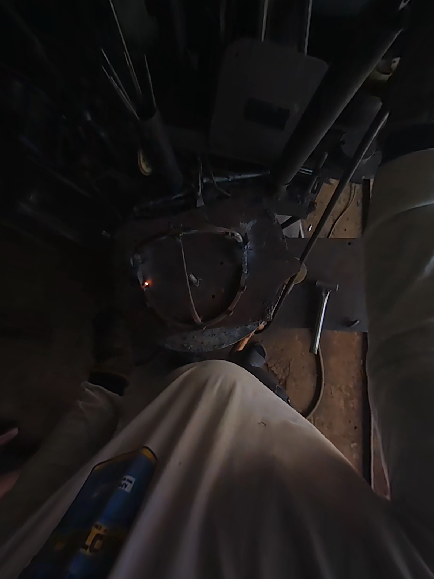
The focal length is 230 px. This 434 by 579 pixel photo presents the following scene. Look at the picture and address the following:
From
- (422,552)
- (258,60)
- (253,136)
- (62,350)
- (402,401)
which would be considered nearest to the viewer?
(422,552)

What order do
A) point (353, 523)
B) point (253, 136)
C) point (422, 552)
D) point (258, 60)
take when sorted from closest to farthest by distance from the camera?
point (422, 552) → point (353, 523) → point (258, 60) → point (253, 136)

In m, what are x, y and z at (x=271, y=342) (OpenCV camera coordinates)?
(0.301, 0.293, 1.299)

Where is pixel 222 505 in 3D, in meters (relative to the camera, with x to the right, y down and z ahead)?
(0.004, 0.173, 0.187)

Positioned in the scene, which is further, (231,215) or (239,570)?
(231,215)

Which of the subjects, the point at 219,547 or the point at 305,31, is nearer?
the point at 219,547

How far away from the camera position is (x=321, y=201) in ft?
4.246

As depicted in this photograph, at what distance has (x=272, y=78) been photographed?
459mm

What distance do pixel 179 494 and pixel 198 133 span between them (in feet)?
2.205

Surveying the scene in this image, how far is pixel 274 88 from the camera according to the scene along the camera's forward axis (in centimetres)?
46.8

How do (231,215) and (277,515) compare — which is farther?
(231,215)

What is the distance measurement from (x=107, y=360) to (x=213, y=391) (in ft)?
0.806

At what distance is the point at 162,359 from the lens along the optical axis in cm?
50.5

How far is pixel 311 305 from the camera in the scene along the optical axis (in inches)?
31.48

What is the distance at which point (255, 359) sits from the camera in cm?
123.8

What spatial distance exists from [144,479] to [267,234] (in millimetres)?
478

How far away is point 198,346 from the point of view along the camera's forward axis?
52.4cm

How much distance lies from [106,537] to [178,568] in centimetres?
6.0

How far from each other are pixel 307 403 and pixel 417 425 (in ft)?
3.882

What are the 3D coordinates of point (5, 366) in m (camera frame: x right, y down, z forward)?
(-1.088, 0.394, 1.204)

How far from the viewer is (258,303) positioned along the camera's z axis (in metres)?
0.512

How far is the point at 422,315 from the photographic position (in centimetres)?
21.0

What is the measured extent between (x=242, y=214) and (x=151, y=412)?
1.460 ft
